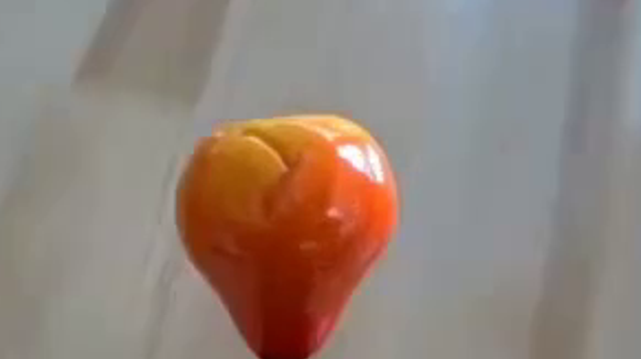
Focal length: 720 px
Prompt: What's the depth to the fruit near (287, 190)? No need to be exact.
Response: Roughly 9 centimetres

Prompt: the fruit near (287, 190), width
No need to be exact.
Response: Roughly 3 centimetres

